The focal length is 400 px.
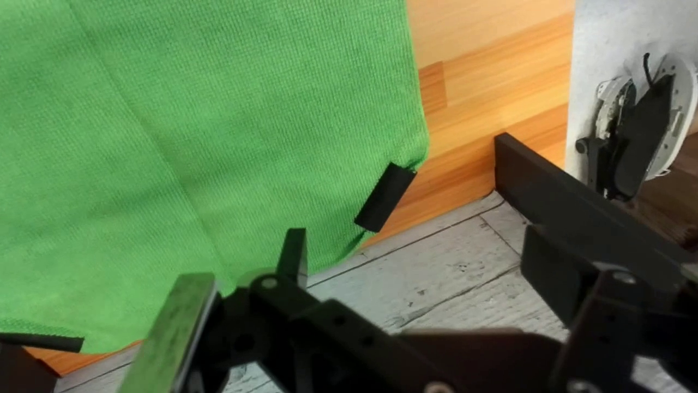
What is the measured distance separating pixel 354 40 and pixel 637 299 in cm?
17.0

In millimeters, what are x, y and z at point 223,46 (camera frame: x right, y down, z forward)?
(-62, -74, 196)

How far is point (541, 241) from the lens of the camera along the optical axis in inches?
5.80

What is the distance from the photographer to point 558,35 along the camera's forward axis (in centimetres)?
24.3

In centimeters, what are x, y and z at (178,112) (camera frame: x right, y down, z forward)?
(-8.8, -4.4, 20.6)

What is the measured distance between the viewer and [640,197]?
123.1 centimetres

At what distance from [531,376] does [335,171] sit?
0.588 ft

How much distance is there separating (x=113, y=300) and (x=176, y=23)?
0.563ft

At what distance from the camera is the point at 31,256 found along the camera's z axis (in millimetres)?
223

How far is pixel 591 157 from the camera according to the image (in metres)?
1.10

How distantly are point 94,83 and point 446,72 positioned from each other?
7.28 inches

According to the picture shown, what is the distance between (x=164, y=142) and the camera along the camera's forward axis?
0.21 m

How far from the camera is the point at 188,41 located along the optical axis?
19.1 centimetres

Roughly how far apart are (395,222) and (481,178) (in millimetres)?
69

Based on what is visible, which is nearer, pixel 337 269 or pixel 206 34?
pixel 206 34

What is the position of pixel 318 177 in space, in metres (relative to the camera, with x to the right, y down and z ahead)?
(-0.020, -0.013, 0.247)

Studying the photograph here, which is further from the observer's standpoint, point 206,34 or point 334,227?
point 334,227

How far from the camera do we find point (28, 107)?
18.8 cm

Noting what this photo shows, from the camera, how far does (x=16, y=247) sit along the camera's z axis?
8.60 inches

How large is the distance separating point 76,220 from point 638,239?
286 millimetres

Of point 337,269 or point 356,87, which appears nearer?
point 356,87
